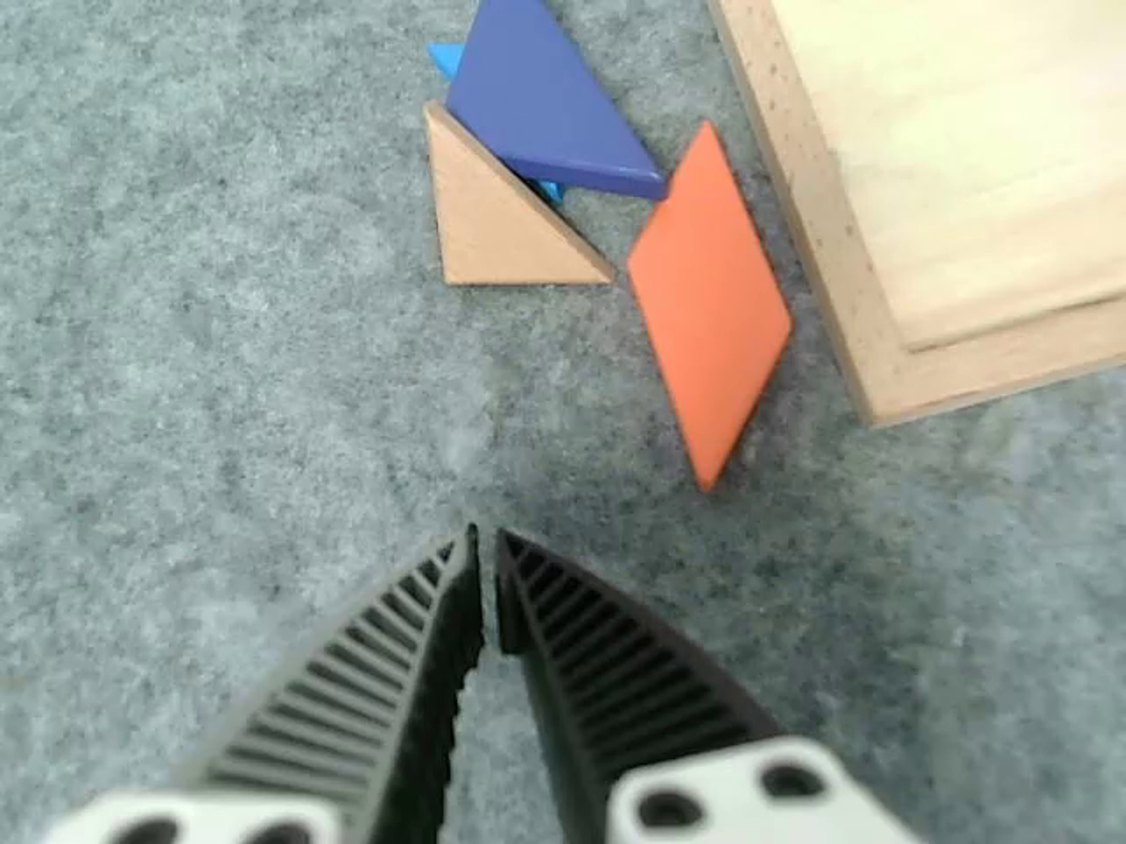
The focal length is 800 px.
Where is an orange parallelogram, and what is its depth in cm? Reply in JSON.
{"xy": [711, 326], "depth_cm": 14.0}
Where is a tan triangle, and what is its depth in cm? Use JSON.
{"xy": [500, 225], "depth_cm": 14.7}
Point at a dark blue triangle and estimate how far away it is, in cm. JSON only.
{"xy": [546, 97], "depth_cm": 15.6}
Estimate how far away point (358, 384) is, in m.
0.153
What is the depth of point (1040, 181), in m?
0.138
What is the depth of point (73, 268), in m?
0.166
